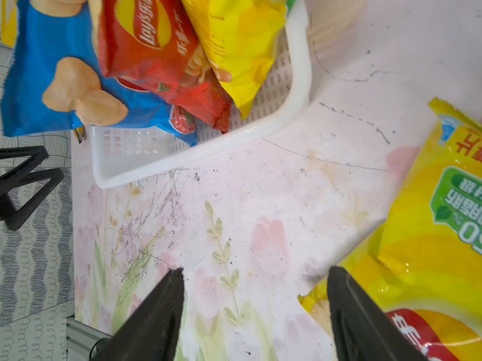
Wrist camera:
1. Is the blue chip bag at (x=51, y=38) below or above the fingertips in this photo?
above
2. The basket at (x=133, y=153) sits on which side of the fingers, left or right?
left
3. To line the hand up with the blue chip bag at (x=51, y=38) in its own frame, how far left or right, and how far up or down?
left 17.6 cm, up 7.5 cm
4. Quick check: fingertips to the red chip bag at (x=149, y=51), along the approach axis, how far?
about 10.8 cm
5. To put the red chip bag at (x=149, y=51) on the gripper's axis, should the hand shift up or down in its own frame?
up
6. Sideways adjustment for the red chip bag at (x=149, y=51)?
left 7.2 cm
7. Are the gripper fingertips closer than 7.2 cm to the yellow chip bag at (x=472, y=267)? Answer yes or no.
no
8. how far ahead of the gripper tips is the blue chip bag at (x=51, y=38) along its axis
about 15.6 cm
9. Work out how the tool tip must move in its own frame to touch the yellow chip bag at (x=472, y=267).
right 12.0 cm, down 2.6 cm, forward 2.7 cm
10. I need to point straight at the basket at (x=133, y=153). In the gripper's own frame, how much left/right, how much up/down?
left 19.5 cm, down 9.1 cm
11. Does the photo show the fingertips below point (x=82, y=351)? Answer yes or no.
no
